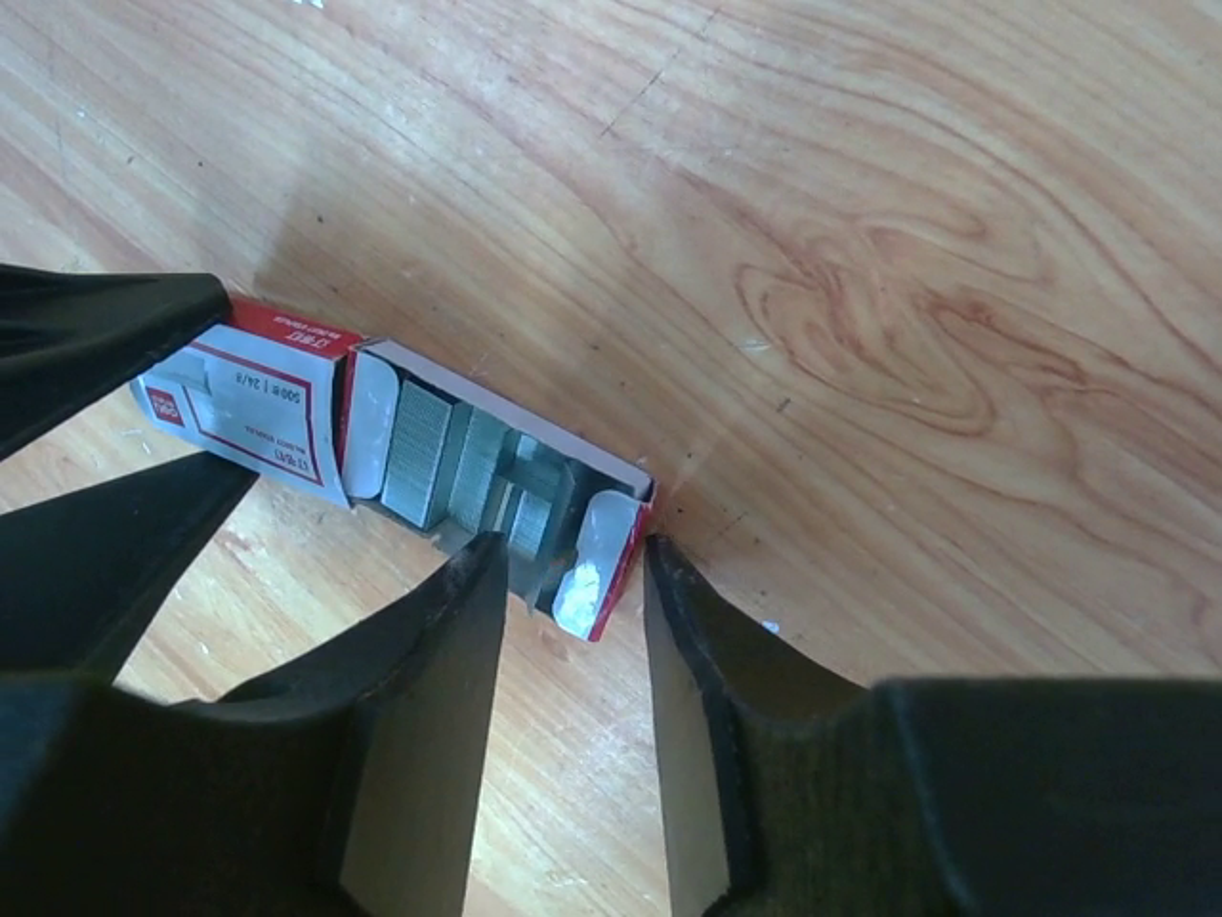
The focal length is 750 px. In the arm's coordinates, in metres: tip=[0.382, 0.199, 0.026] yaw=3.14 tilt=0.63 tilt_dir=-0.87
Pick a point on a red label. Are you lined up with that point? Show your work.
Red label: at (298, 333)
Going straight down, the gripper lands at: (579, 545)
Error right in the picture ≈ -0.068 m
Error up in the picture ≈ 0.037 m
Picture right, in the arm's axes = (cos(yaw), sin(yaw)) = (cos(3.14), sin(3.14)) = (-1.000, 0.002)
Picture up, in the arm's axes = (-sin(yaw), cos(yaw)) = (-0.002, -1.000)
Move = error right × picture right + error up × picture up = -0.068 × (-1.000, 0.002) + 0.037 × (-0.002, -1.000) = (0.068, -0.037) m
Goal = tip + move = (0.382, 0.199) + (0.068, -0.037) = (0.450, 0.162) m
Length of the move = √(0.068² + (-0.037)²) = 0.077 m
Lined up (within 0.02 m)? 0.077 ≥ 0.02, so no
